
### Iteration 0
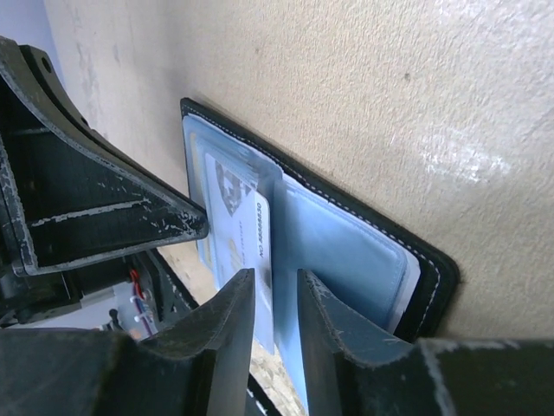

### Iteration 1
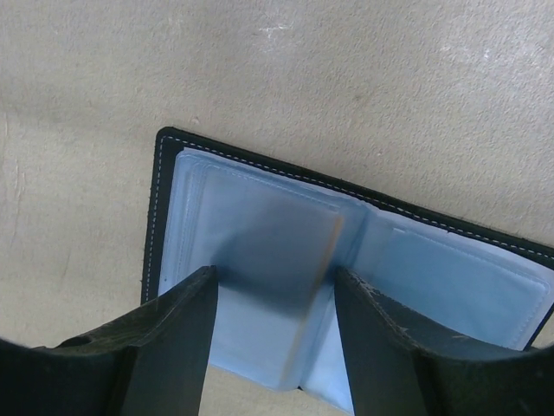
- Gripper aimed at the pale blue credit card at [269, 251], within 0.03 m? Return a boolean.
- True
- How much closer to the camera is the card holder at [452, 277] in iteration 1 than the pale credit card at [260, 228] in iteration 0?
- 0.021 m
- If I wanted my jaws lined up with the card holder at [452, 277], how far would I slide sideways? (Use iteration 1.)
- 0.062 m right
